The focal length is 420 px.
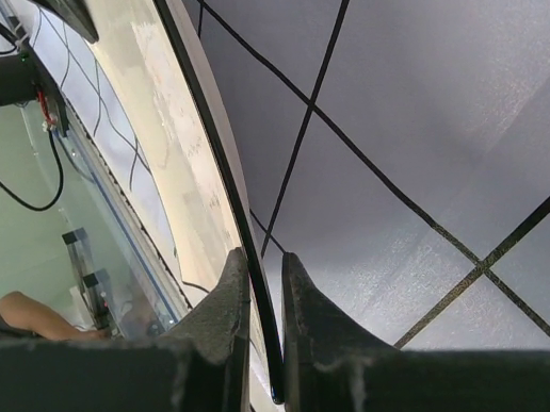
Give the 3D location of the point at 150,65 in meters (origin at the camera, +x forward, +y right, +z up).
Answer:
(0.247, -0.074, 0.083)

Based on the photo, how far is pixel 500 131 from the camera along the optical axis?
0.105 metres

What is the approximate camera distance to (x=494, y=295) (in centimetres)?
12.3

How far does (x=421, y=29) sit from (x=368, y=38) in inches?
0.73

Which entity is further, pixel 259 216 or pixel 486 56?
pixel 259 216

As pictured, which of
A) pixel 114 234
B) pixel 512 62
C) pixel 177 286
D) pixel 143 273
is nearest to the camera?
pixel 512 62

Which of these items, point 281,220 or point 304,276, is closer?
point 304,276

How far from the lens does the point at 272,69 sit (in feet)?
0.556

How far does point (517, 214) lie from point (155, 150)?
0.250 metres

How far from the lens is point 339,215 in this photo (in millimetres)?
167

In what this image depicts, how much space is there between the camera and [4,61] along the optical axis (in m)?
0.556

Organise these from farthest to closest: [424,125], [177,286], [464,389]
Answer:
[177,286]
[424,125]
[464,389]

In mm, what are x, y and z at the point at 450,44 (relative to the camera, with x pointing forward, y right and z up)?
(107, 45, 42)

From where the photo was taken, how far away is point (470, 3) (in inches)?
3.94

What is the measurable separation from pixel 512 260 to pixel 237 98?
0.135 meters

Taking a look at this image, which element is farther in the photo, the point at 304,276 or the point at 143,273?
the point at 143,273

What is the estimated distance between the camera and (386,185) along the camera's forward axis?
0.142 m

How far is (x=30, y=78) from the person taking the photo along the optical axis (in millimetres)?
569

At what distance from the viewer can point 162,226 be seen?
1.191ft

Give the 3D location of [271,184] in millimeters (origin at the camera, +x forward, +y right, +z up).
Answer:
(200, -2, 10)

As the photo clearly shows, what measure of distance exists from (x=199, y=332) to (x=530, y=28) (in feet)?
0.316

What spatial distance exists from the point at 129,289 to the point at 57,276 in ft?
3.492

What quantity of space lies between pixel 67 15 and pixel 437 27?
24.7 centimetres
